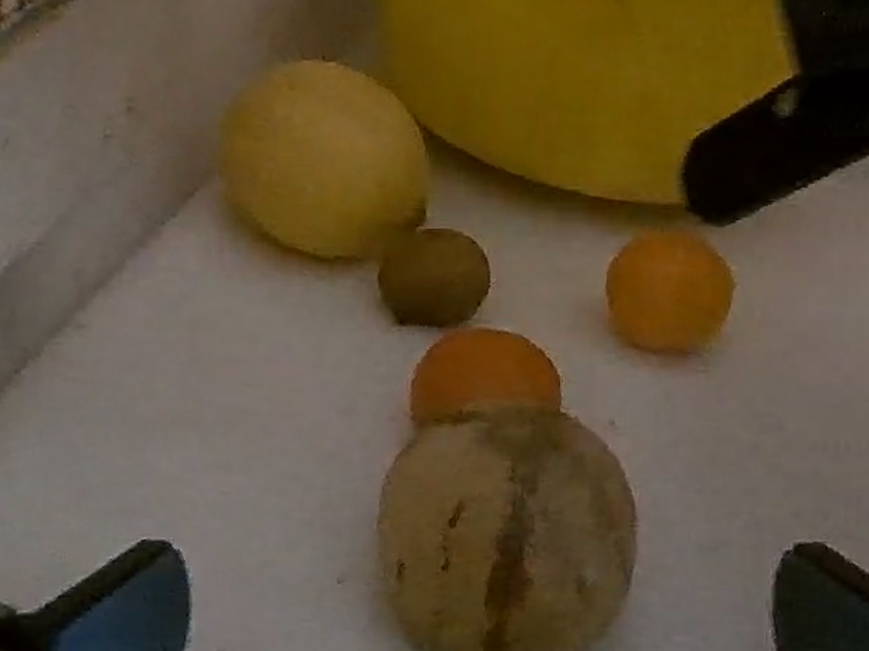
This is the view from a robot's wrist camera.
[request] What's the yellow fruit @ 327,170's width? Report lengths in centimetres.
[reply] 6.0 cm
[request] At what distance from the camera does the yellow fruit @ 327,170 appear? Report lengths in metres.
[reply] 0.277 m
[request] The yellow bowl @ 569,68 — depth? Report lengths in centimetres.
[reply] 30.4 cm
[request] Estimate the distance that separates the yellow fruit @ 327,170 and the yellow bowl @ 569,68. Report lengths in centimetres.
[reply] 8.0 cm
